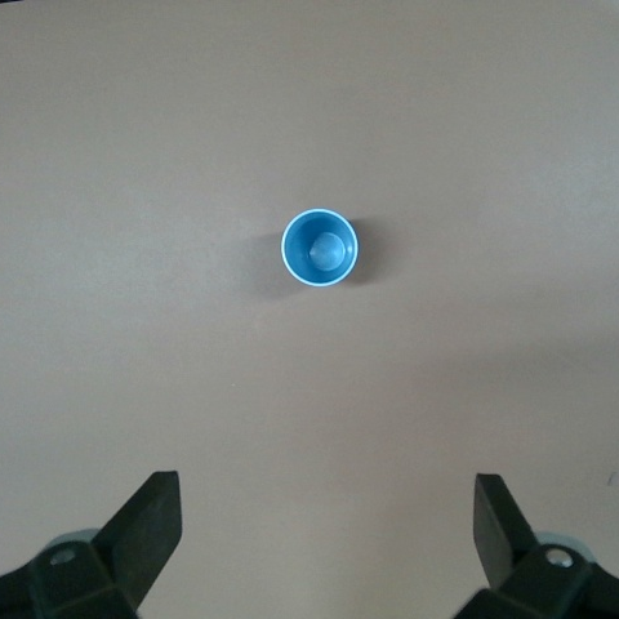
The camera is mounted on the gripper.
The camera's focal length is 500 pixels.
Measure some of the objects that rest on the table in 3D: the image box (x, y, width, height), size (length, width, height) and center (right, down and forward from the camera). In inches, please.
- blue cup: [281, 209, 78, 77], [3.1, 3.1, 3.0], [0.5, -2.6, 22.4] in

